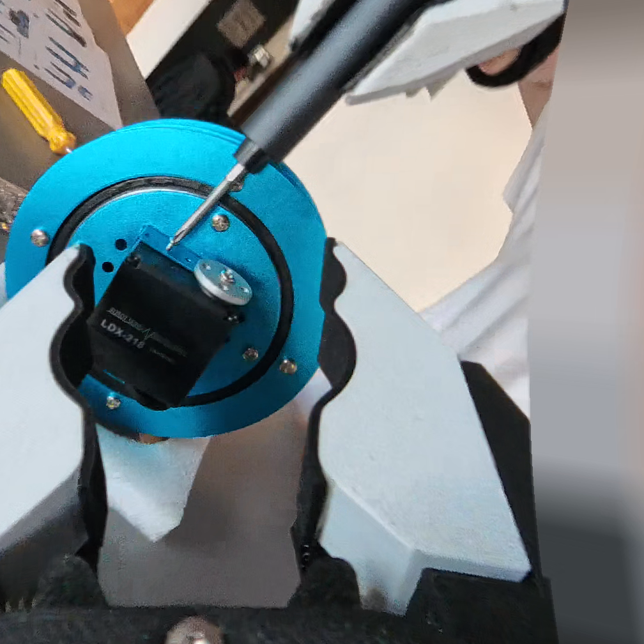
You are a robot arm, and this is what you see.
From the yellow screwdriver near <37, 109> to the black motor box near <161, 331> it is 24.9 cm.
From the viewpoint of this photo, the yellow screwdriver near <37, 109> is 30.2 cm away.
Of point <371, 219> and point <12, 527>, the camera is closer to point <12, 527>.
